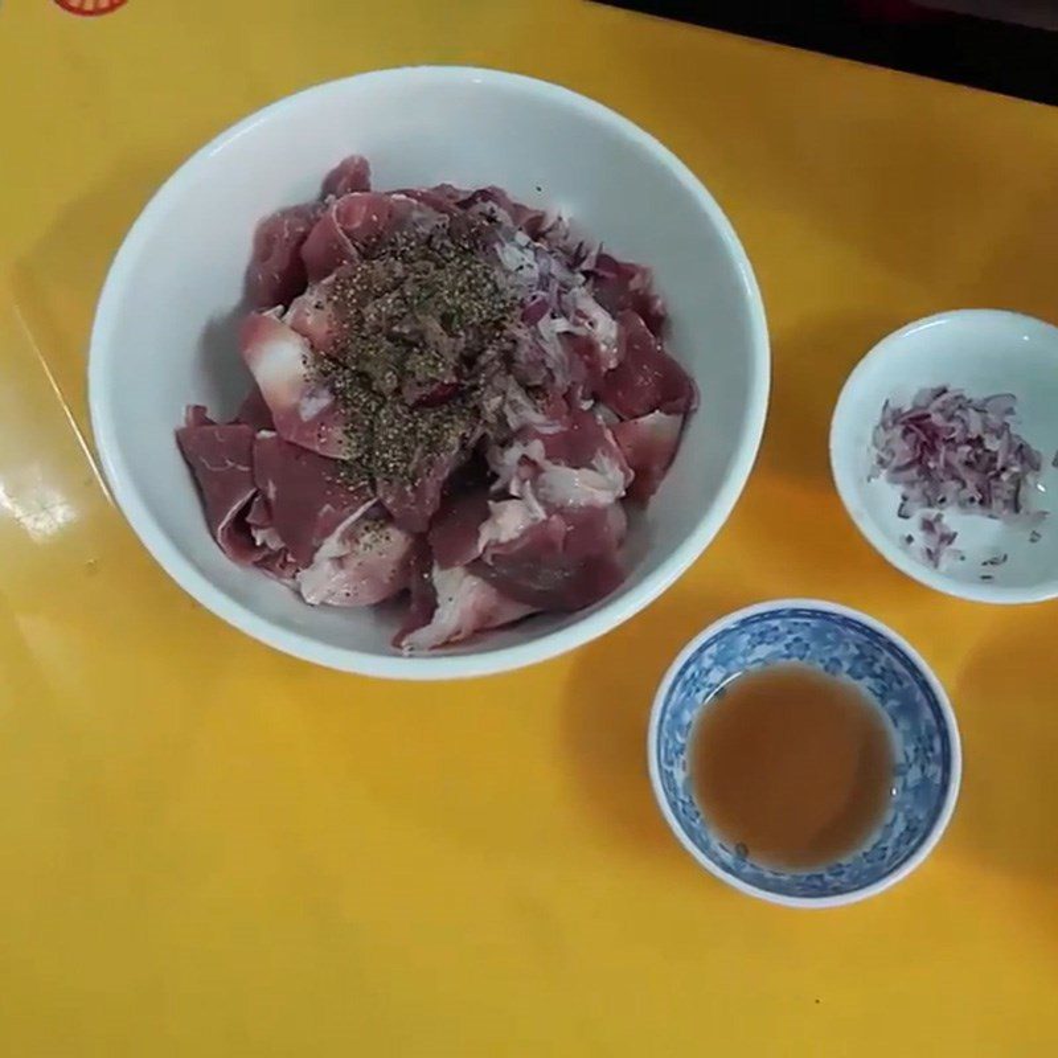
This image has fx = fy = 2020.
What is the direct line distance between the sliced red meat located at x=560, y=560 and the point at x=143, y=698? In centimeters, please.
15.4 centimeters
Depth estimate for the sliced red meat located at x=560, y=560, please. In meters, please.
0.594 meters
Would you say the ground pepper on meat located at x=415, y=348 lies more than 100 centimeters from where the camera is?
no
